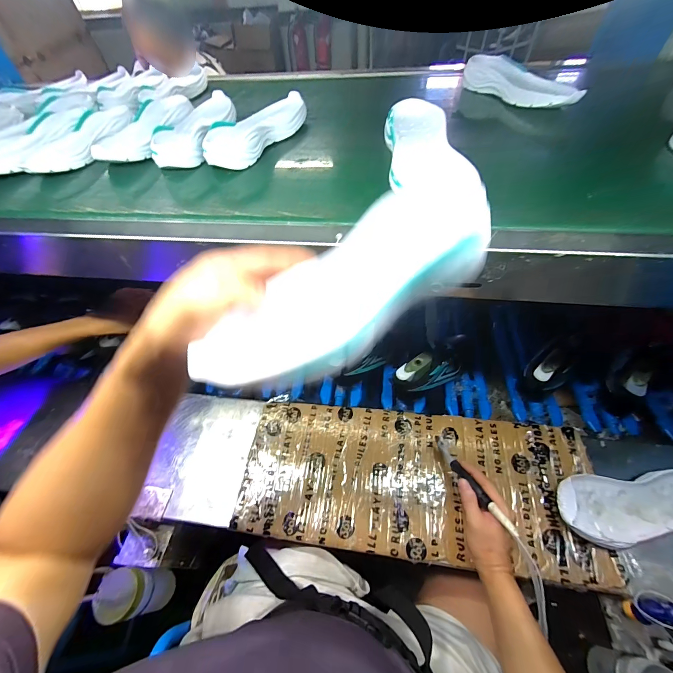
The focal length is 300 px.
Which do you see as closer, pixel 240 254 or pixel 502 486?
pixel 240 254

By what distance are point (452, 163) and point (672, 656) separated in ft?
2.503

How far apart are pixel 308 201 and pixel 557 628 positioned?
0.877 m

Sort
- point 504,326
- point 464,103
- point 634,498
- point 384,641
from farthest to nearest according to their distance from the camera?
point 504,326 > point 464,103 > point 634,498 > point 384,641

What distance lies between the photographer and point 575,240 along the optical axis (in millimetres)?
336

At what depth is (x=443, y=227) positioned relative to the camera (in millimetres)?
235

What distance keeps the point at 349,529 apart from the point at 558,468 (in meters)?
0.383

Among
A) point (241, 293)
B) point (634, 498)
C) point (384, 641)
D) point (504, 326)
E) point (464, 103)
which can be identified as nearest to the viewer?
point (241, 293)

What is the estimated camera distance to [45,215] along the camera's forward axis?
44.5 centimetres

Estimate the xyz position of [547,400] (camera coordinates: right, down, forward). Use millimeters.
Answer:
(451, 136, 644)

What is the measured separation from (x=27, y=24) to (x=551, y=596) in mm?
2634

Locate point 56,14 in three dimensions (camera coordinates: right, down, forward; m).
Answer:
(-1.278, -1.472, 1.375)

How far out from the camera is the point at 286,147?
0.535 m

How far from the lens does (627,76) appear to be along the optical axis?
2.459 feet

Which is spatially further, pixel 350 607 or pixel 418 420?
pixel 418 420

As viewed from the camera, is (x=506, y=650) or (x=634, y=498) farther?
(x=634, y=498)

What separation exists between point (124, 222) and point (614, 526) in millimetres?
842

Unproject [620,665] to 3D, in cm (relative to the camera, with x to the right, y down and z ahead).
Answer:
(42.8, 49.6, 45.4)

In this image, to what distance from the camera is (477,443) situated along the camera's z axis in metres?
0.565

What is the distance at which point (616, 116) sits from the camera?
2.557ft

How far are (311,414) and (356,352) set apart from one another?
43.2 cm

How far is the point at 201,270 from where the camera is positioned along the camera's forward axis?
9.27 inches

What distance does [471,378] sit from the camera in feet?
2.294
